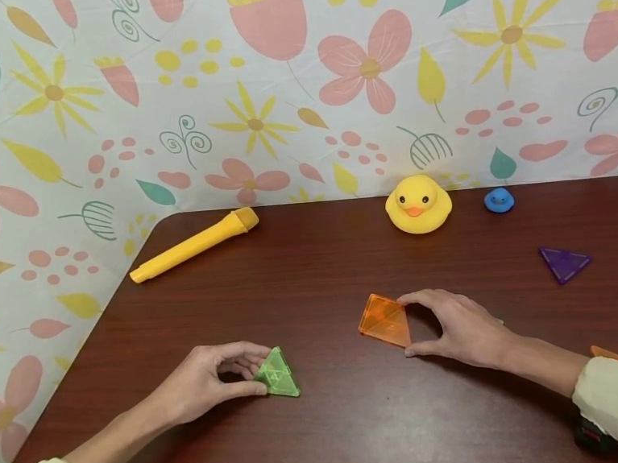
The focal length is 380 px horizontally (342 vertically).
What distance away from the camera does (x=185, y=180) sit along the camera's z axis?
29.27 inches

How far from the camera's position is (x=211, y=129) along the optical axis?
0.609 meters

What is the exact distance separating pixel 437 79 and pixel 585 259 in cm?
34.6

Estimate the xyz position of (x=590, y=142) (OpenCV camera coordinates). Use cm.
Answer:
(43.1, -15.2, 53.0)

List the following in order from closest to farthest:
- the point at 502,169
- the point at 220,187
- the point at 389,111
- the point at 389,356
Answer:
the point at 389,356, the point at 389,111, the point at 502,169, the point at 220,187

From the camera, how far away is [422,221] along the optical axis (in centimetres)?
57.5

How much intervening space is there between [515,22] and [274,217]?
0.523 metres

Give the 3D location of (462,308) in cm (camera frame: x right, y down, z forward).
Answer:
(17.8, 10.0, 42.5)

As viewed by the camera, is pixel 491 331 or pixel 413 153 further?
pixel 413 153

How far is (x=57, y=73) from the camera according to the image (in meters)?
0.585

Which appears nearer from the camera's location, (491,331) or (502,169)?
(491,331)

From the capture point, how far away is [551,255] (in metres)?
0.507

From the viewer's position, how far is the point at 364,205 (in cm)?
71.0

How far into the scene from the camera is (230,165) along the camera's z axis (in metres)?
0.679

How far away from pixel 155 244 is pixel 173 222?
66 millimetres

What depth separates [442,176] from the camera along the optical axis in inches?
25.44

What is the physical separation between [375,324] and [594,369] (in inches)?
10.33

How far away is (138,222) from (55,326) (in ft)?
0.832

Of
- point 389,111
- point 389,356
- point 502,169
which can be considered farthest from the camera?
point 502,169

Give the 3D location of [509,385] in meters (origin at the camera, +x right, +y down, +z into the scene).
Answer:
(0.233, 0.200, 0.422)

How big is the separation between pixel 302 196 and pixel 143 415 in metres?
0.442

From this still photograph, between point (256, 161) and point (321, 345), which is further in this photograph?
point (256, 161)

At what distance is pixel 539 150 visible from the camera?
1.817 ft
